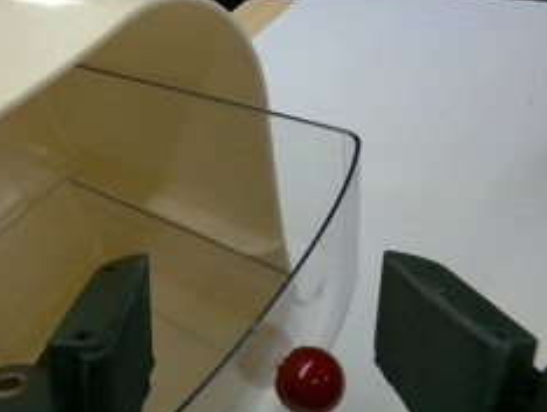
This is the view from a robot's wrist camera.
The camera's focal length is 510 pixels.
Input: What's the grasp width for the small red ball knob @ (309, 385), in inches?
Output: 0.5 in
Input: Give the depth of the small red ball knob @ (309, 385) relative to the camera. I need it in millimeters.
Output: 97 mm
